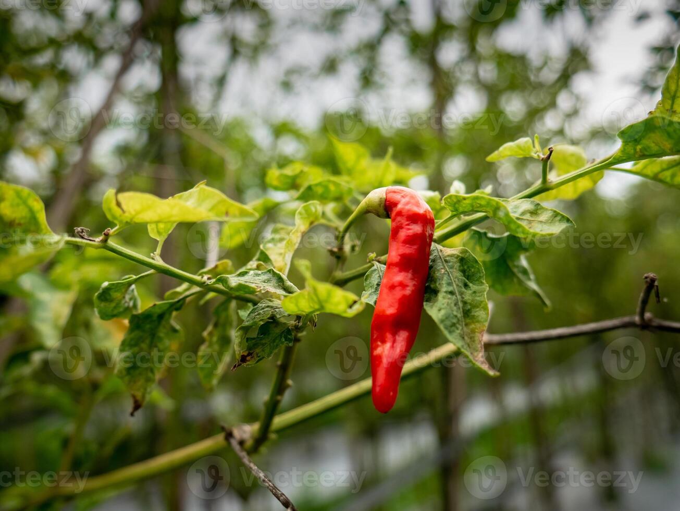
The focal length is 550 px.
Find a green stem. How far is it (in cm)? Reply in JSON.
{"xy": [481, 216], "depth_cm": 13.1}
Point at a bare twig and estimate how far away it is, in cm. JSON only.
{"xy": [646, 296], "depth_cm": 14.8}
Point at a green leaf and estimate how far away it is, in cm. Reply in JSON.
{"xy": [511, 214], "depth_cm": 12.2}
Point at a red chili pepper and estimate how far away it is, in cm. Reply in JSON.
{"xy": [398, 287], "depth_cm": 12.0}
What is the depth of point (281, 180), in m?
0.177
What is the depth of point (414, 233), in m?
0.124
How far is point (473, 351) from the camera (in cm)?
11.3
